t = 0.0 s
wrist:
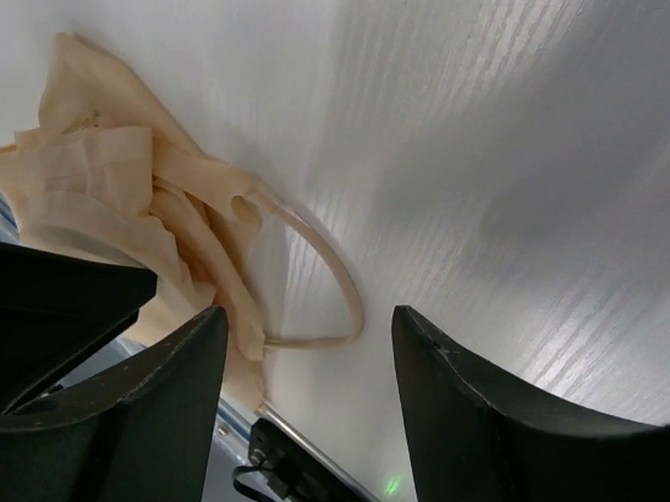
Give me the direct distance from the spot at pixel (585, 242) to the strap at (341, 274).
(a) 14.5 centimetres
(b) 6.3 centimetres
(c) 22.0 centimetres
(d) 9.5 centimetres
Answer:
d
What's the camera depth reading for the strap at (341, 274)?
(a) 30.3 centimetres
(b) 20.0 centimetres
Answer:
b
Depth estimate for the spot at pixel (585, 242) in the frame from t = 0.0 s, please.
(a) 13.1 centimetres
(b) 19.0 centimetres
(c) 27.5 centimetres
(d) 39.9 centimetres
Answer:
a
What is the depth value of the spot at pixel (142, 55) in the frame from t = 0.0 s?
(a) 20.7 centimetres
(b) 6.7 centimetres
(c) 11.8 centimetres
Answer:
a
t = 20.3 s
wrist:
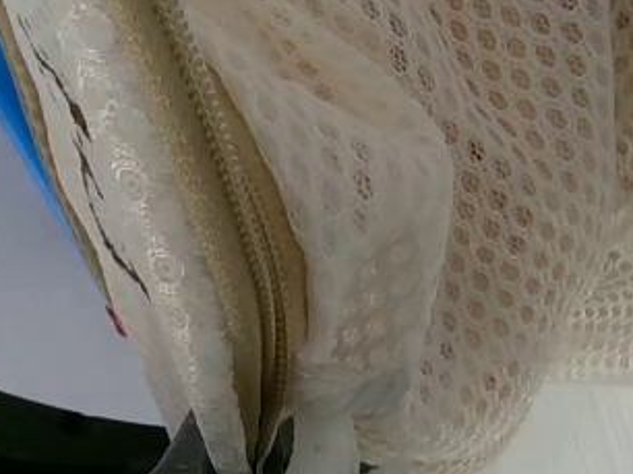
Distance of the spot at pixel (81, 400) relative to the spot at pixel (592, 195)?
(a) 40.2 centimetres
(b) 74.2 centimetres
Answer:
b
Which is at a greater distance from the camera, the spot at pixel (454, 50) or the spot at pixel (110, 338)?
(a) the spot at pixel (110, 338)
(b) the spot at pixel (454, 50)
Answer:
a
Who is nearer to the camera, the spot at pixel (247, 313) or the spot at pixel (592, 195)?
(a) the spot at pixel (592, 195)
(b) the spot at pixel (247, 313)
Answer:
b
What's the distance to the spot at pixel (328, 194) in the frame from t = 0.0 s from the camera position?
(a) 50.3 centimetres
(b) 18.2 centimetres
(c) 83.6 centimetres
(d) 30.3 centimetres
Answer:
b
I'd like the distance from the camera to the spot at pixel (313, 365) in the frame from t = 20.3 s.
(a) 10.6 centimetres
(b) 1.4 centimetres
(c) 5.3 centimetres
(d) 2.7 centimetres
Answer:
a
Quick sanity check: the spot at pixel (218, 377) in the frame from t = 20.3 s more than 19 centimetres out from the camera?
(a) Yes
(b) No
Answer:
b
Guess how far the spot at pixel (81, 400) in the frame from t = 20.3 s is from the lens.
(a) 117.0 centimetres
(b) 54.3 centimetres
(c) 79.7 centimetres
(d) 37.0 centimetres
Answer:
c
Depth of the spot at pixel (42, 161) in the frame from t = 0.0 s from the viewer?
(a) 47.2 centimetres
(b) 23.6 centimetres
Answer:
b
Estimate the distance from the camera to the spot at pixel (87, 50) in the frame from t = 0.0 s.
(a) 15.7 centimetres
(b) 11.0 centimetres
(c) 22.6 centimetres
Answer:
c
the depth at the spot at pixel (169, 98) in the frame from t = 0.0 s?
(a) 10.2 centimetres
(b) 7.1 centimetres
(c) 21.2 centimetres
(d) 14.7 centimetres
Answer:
c
